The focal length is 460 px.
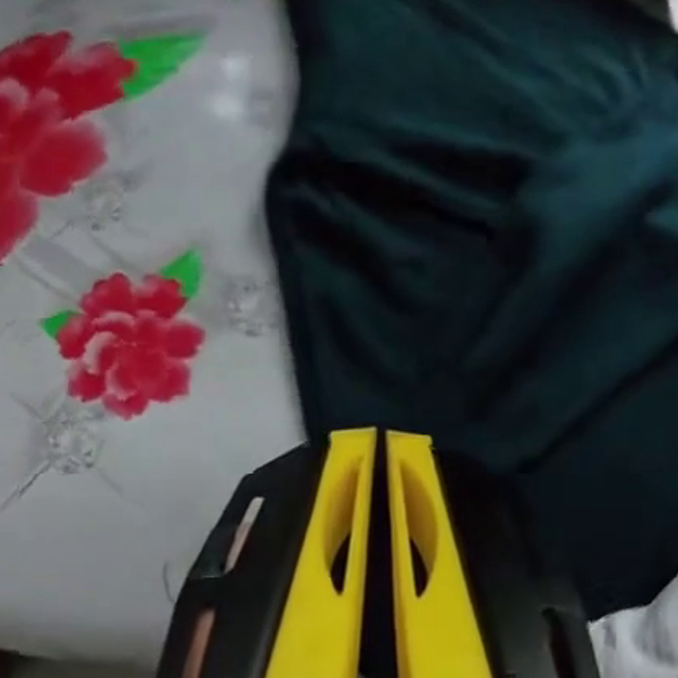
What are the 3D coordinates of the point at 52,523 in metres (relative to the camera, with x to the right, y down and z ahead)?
(-0.164, 0.094, 0.216)

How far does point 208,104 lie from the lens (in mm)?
306

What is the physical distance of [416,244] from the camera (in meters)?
0.28

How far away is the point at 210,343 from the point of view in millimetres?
260

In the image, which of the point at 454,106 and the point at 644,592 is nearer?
the point at 644,592

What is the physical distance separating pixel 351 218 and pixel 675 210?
10.75 inches

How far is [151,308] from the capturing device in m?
0.26

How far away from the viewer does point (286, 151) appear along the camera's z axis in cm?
28.1

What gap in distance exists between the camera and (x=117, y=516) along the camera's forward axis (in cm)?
22.1

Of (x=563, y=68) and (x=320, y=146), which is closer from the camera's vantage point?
(x=320, y=146)

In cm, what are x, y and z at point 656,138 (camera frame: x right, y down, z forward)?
(28.3, -20.3, 34.7)

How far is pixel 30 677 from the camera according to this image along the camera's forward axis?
2.800ft

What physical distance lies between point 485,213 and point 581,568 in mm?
245

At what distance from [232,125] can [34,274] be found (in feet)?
0.53

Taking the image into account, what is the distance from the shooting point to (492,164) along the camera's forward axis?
29.9 cm

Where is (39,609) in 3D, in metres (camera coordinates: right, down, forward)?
(-0.182, 0.145, 0.205)

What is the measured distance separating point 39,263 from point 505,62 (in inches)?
14.95

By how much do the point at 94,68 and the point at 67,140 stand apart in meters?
0.07

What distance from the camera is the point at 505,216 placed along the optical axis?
29.3 cm

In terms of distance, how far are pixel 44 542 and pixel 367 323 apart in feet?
0.74
